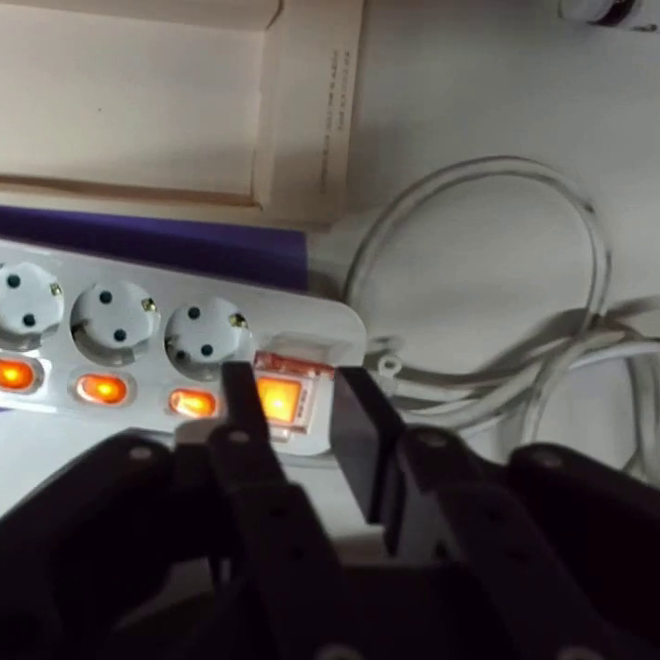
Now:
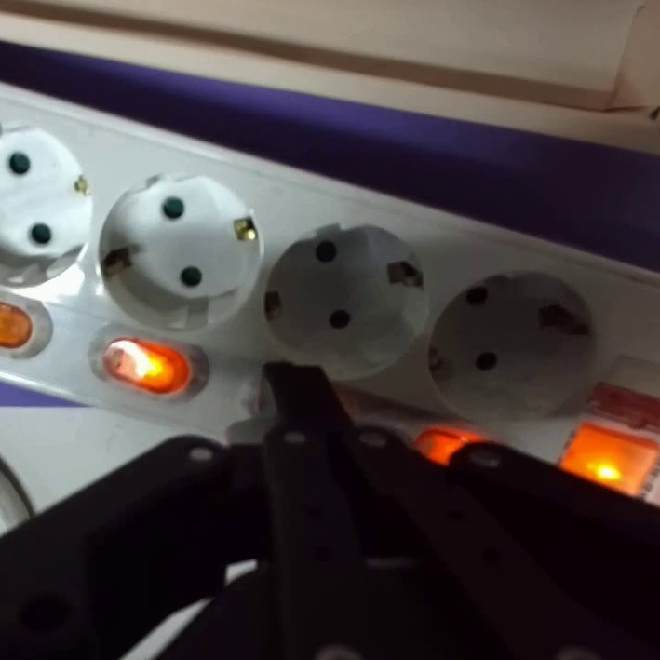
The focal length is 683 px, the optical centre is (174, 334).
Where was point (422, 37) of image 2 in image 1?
[145, 174]
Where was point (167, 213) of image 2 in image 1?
[10, 284]
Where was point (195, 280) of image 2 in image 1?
[31, 322]
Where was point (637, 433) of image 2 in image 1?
[288, 378]
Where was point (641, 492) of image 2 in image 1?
[298, 412]
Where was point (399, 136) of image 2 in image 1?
[144, 227]
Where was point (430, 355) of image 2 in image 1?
[170, 349]
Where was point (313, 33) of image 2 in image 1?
[84, 175]
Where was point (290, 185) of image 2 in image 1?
[75, 262]
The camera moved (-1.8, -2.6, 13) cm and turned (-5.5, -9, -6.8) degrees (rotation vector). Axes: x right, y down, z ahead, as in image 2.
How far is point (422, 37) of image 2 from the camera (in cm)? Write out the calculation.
Match in image 1: (145, 174)
Lens distortion: small
Corrected for the turn = (145, 174) rotated by (5.5, 9, 6.8) degrees = (277, 106)
Parallax in x = 277 - 422 = -145 px
Pixels from centre = 277 - 174 = 103 px
Depth = (focal length * move right - pixels from centre * move ahead) / parallax = (683 * (-1.8) - 103 * 13) / (-145) = (-1229.4 - 1339) / (-145) = -2568.4 / (-145) = 17.7 cm
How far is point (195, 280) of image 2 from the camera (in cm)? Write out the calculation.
Match in image 1: (31, 322)
Lens distortion: small
Corrected for the turn = (31, 322) rotated by (5.5, 9, 6.8) degrees = (146, 247)
Parallax in x = 146 - 195 = -49 px
Pixels from centre = 146 - 174 = -28 px
Depth = (focal length * move right - pixels from centre * move ahead) / parallax = (683 * (-1.8) - (-28) * 13) / (-49) = (-1229.4 - (-364)) / (-49) = -865.4 / (-49) = 17.7 cm
